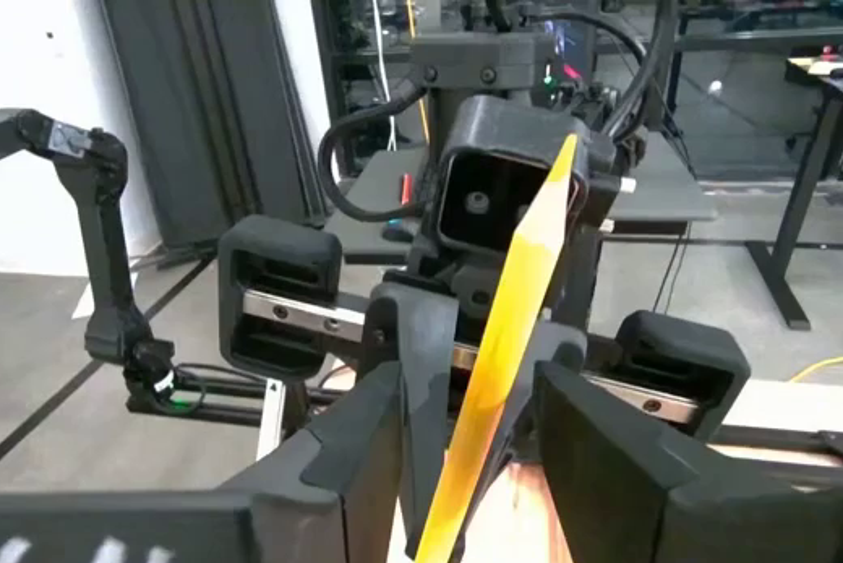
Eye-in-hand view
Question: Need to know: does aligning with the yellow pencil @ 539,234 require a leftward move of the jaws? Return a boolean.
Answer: false

